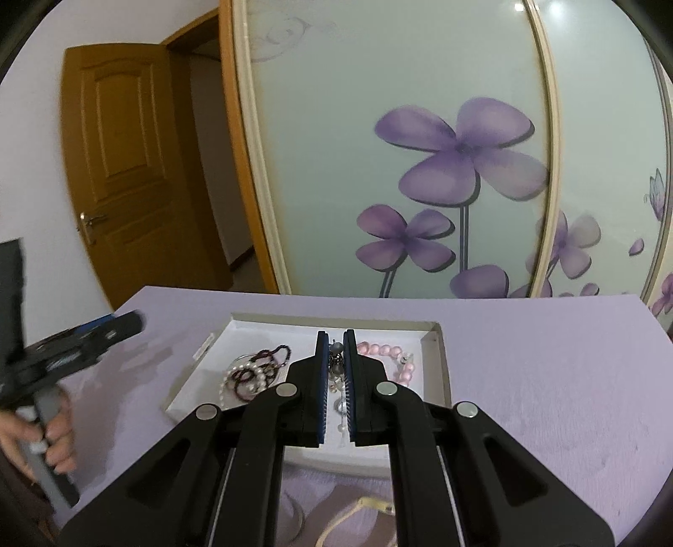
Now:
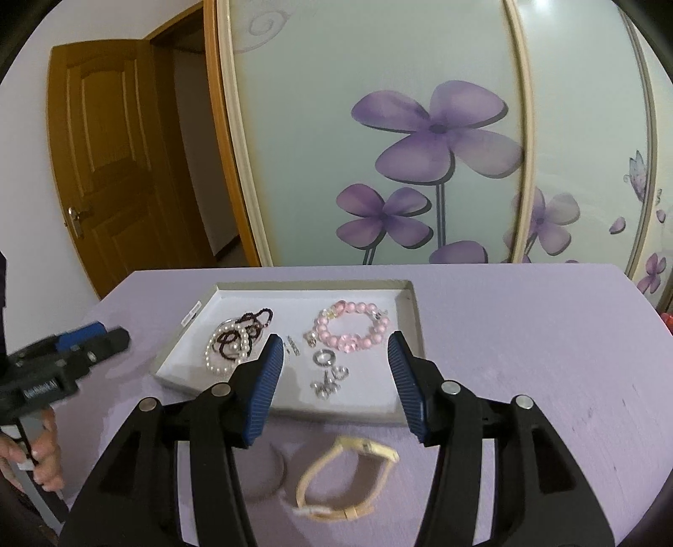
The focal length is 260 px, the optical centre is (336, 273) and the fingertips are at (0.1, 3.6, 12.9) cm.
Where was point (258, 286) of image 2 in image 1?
[276, 319]
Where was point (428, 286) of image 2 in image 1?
[454, 326]
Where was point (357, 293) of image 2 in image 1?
[381, 334]
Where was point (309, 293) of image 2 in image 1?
[330, 331]
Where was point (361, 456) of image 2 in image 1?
[380, 513]
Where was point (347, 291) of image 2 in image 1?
[371, 331]
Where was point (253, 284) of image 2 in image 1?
[270, 317]
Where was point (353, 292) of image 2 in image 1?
[378, 332]
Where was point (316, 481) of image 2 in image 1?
[334, 534]
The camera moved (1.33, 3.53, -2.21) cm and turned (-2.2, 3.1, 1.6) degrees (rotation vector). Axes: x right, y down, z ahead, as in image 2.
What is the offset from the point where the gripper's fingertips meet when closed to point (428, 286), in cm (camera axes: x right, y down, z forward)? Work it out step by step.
Match in image 1: (454, 326)
Lens distortion: too large to triangulate
Depth by eye: about 35.4 cm
Right of the camera: about 13.2 cm
Down from the camera: about 1.9 cm
From the fingertips = (right, down, depth) - fingertips = (13.2, 1.9, 35.4) - (0.1, 3.6, 12.9) = (13.1, -1.7, 22.5) cm
Between the fingers? no
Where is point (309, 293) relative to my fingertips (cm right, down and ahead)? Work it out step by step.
Match in image 1: (330, 331)
Lens distortion: small
With the camera's turn undone = (330, 331) rotated by (2.2, -3.1, -1.6) degrees = (317, 321)
Disparity in y = 321 - 293 = 28 px
Pixels from centre = 321 - 273 = 48 px
Depth = (focal length * move down - pixels from centre * move ahead) / disparity = (260 * 3.53 - 48 * (-2.21)) / 28 = (917.8 - (-106.08)) / 28 = 1023.88 / 28 = 36.6 cm
Right of the camera = (x - centre x) * depth / focal length = (309 - 336) * 36.6 / 260 = -3.8 cm
Down from the camera = (y - centre y) * depth / focal length = (293 - 273) * 36.6 / 260 = 2.8 cm
From the fingertips = (right, down, depth) - fingertips = (-3.8, 2.8, 36.6) - (0.1, 3.6, 12.9) = (-3.9, -0.8, 23.7) cm
Between the fingers? no
